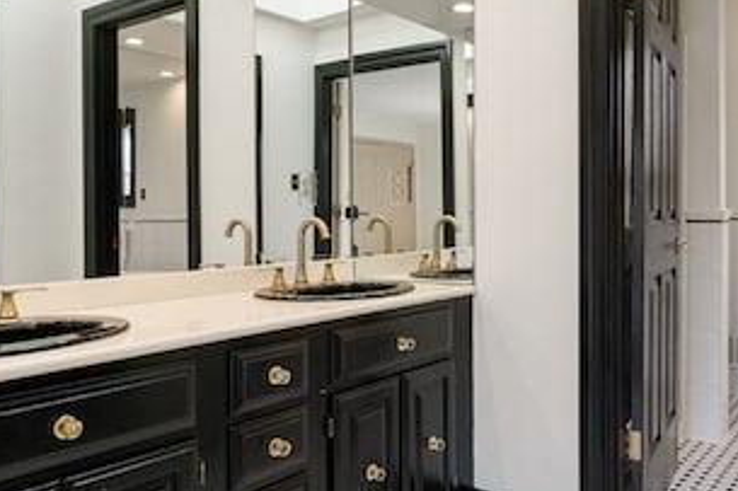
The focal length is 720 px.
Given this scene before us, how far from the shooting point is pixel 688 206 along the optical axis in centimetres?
331

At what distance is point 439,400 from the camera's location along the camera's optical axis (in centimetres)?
230

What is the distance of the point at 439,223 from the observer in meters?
2.79

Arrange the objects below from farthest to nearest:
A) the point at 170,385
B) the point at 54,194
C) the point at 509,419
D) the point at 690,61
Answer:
the point at 690,61
the point at 509,419
the point at 54,194
the point at 170,385

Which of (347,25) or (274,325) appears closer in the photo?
(274,325)

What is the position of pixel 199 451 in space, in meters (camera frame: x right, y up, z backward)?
(-0.35, -0.43, -1.62)

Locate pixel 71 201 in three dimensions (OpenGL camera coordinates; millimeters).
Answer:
(-759, 118, -2018)

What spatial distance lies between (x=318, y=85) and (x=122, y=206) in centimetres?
89

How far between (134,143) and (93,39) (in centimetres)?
30

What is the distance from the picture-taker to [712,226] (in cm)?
323

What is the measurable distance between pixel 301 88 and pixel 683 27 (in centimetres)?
188

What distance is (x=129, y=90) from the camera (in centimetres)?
215

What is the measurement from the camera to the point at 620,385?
2121 millimetres

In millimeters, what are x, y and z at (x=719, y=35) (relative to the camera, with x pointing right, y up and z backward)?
(1637, 984, -3141)

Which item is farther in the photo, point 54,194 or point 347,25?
point 347,25

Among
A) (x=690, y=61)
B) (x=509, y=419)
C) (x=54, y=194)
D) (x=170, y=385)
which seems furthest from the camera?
(x=690, y=61)

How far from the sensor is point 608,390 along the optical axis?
2.10m

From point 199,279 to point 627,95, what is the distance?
1.45 metres

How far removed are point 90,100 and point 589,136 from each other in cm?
139

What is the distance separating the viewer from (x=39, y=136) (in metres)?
1.98

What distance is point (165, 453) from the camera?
1551mm

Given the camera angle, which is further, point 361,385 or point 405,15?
point 405,15

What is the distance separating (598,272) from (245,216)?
1.19m
